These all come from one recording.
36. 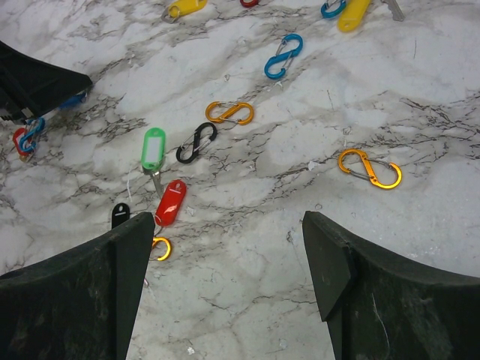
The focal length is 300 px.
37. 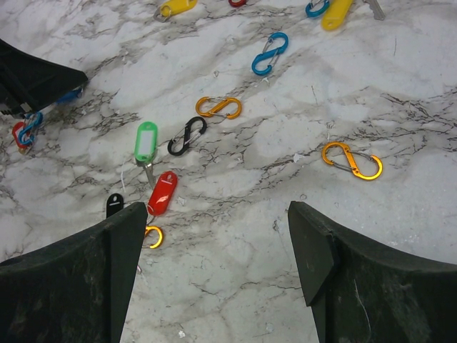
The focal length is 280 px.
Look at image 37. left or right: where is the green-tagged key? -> left
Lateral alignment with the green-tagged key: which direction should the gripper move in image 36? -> left
